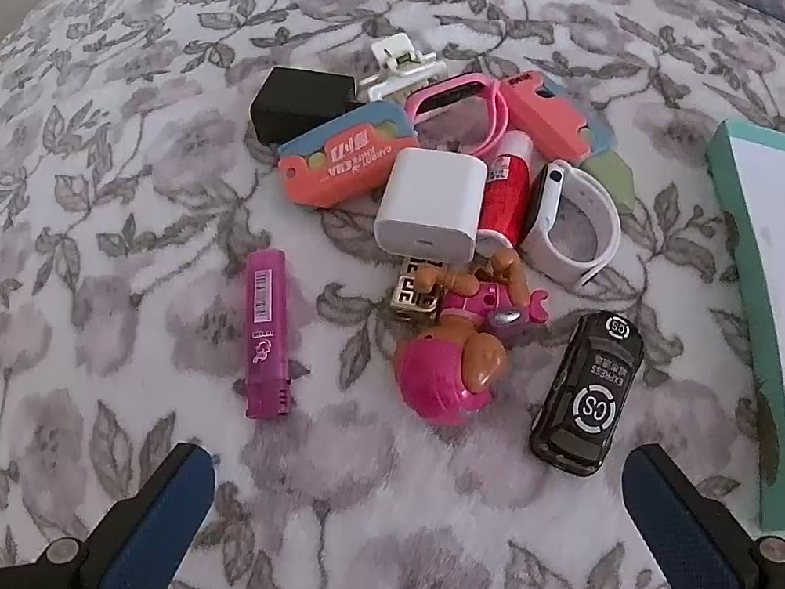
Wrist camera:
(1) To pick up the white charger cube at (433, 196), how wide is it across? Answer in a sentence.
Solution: I'd estimate 4 centimeters.
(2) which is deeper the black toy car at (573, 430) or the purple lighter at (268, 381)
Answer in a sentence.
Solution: I'd go with the purple lighter.
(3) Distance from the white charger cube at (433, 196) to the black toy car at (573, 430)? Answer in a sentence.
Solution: The distance is about 11 centimeters.
